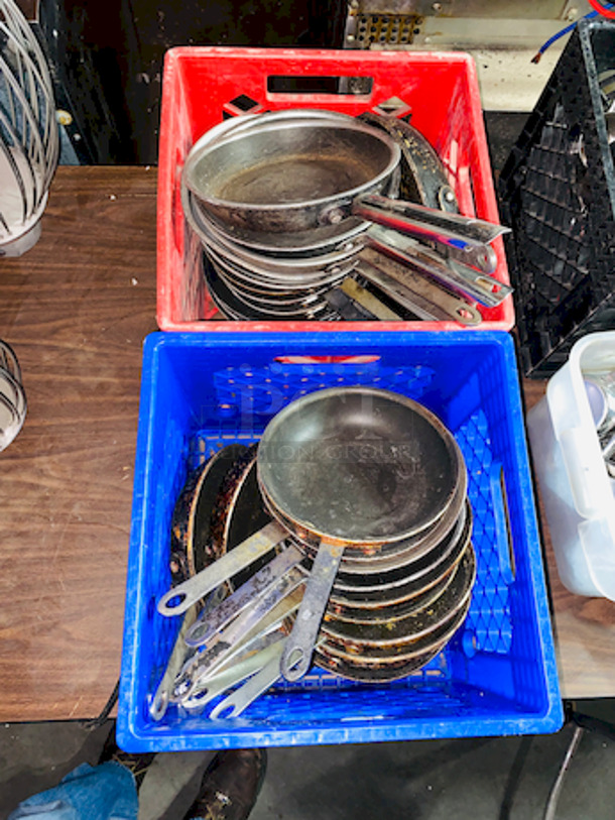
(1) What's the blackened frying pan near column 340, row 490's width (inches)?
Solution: 6.3 inches
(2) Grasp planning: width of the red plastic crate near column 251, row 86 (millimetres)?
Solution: 328 millimetres
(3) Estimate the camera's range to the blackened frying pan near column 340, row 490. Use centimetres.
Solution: 76.2 centimetres
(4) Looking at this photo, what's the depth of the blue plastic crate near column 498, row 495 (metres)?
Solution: 0.795 metres
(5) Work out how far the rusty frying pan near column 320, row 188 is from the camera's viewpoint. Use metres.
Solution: 0.828 metres
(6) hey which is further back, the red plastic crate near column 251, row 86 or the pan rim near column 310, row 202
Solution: The red plastic crate
